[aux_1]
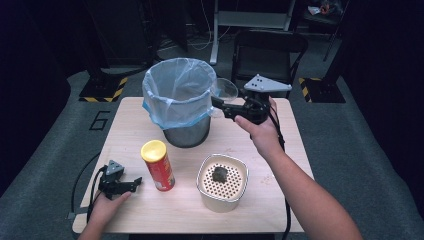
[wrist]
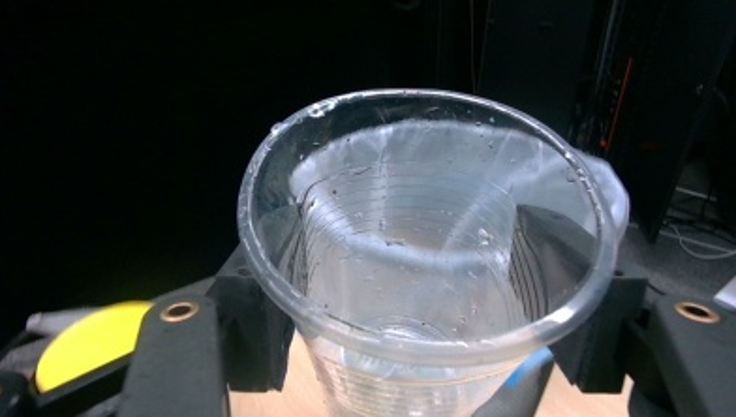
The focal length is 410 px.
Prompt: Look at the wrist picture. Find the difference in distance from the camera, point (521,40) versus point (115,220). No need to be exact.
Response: 47 cm

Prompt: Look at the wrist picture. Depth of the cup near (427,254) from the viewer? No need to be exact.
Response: 15 cm

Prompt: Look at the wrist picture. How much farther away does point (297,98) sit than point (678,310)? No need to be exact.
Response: 118 cm

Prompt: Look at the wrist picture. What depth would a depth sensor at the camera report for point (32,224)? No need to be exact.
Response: 92 cm

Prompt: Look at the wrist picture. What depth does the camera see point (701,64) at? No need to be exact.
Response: 135 cm

